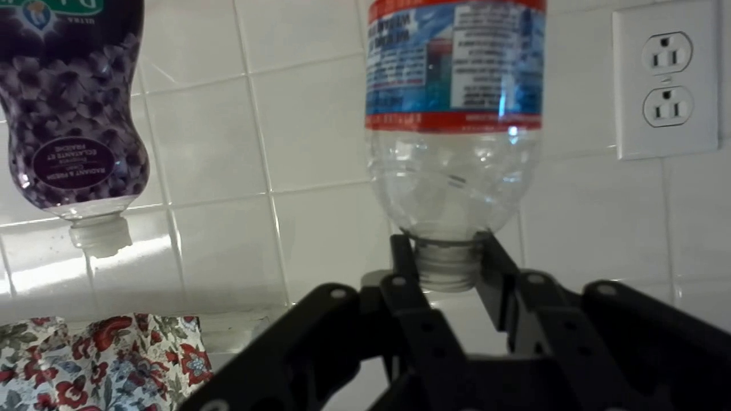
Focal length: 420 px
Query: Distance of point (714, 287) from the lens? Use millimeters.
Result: Approximately 321 millimeters.
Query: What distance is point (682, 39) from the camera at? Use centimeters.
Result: Approximately 29.9 centimeters.
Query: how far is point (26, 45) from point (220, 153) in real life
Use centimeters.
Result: Approximately 18.3 centimeters.
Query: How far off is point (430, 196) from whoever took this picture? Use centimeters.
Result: Approximately 14.4 centimeters.
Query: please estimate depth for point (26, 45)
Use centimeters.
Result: Approximately 21.5 centimeters.
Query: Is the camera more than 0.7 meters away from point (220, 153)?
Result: No.
